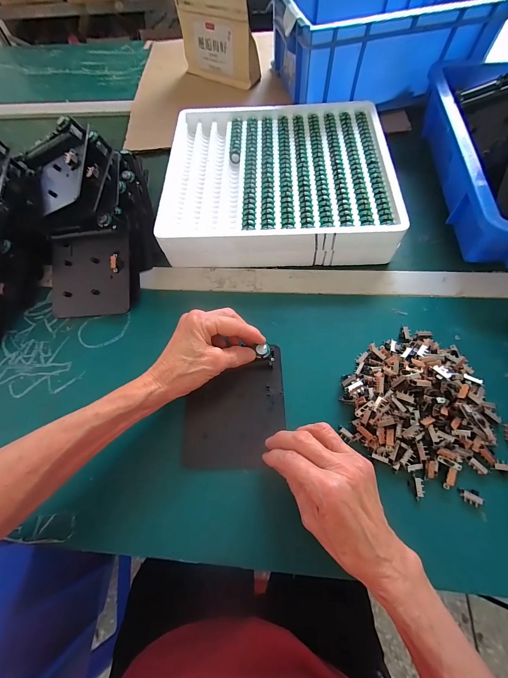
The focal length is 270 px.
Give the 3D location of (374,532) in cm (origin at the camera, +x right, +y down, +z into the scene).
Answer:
(9.4, 15.1, 21.4)

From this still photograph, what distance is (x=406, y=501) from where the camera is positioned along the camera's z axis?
0.262 metres

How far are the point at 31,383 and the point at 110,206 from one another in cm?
24.3

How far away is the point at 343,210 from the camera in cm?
36.1

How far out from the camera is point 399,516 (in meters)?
0.260

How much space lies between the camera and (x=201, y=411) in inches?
12.04

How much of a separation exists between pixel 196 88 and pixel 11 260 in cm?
53.5

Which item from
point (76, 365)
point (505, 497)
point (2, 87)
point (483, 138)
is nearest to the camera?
point (505, 497)

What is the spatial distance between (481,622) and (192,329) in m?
1.199

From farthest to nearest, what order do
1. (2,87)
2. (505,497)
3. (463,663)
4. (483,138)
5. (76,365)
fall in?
1. (2,87)
2. (483,138)
3. (76,365)
4. (505,497)
5. (463,663)

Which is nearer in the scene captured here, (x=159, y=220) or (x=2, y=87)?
(x=159, y=220)

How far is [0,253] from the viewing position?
1.187ft

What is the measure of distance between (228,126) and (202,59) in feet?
0.939

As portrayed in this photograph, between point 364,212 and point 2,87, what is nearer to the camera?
point 364,212

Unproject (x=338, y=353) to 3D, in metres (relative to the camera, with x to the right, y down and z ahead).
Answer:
(0.105, 0.018, 0.343)

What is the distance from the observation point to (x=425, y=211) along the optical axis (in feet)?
1.395

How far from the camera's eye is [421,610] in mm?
206

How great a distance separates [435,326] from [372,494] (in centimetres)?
21.7

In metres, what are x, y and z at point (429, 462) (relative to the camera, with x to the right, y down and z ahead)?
(0.171, 0.120, 0.266)

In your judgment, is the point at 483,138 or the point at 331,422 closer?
the point at 331,422

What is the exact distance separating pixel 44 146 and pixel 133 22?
1.844 metres

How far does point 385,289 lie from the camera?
1.188 feet

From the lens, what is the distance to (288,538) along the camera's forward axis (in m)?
0.250
